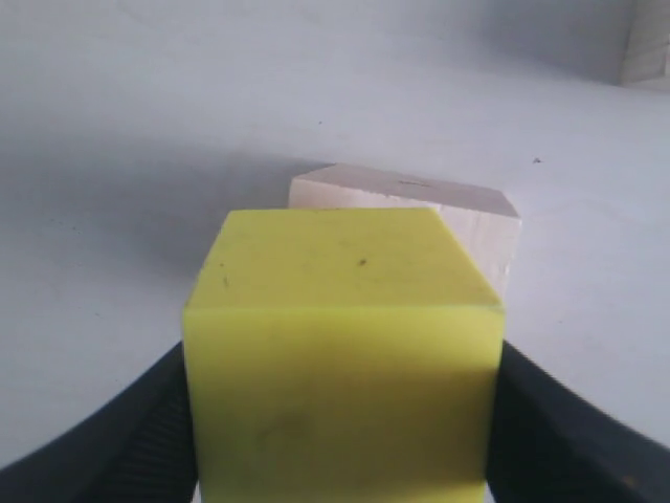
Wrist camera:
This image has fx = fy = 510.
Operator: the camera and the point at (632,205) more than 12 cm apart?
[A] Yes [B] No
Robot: [A]
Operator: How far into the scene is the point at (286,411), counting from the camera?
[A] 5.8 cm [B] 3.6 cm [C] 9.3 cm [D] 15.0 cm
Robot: [C]
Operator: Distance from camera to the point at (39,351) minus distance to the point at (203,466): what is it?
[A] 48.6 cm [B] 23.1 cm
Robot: [B]
